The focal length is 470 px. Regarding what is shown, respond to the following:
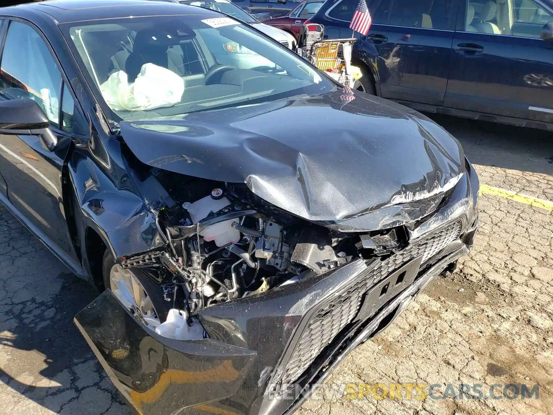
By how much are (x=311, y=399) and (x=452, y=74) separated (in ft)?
14.3

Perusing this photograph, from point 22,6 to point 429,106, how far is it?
4400mm

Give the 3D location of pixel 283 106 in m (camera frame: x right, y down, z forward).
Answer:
(0.04, -0.58, 2.68)

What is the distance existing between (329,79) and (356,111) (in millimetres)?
828

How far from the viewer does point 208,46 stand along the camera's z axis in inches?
124

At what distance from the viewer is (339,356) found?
200 cm

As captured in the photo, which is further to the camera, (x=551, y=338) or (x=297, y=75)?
(x=297, y=75)

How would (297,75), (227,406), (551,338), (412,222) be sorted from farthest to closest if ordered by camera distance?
(297,75), (551,338), (412,222), (227,406)

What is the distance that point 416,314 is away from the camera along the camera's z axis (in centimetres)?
284

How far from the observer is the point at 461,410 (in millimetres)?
2219

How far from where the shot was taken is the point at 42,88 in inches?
108

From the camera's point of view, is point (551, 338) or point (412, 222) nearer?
point (412, 222)

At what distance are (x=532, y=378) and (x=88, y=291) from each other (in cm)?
264

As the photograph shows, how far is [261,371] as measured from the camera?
1.72 meters

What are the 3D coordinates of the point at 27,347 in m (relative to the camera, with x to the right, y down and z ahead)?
(-1.39, 0.78, 2.62)

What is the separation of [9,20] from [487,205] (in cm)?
390

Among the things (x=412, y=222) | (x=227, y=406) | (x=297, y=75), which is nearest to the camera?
(x=227, y=406)

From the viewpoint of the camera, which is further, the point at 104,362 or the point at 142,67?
the point at 142,67

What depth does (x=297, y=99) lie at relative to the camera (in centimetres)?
284

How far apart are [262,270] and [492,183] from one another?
3387 millimetres

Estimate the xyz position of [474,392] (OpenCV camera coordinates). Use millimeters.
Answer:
(973, 908, 2305)

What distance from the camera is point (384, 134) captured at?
2.32m

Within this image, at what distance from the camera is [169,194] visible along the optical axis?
6.77ft
